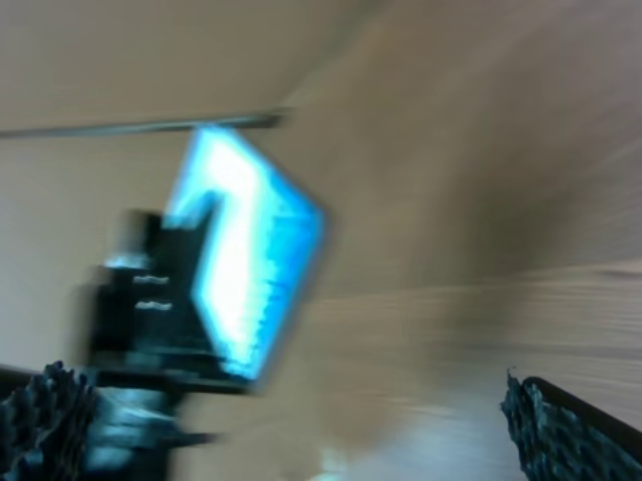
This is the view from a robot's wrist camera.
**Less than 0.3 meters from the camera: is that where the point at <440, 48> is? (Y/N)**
N

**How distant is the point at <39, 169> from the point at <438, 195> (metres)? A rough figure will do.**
Around 0.72 meters

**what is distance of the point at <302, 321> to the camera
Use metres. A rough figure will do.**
Around 0.95 meters

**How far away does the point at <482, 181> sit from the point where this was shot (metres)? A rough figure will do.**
Around 0.46 meters

